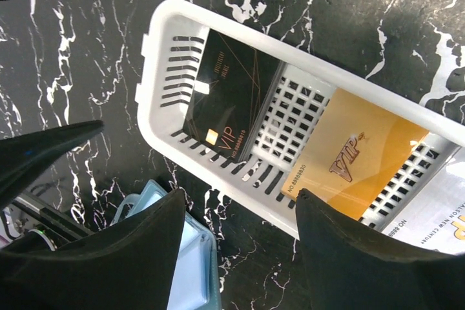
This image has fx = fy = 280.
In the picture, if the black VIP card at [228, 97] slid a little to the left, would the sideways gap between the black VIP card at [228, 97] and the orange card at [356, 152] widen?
yes

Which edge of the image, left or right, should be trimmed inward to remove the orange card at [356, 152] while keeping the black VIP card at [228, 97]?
right

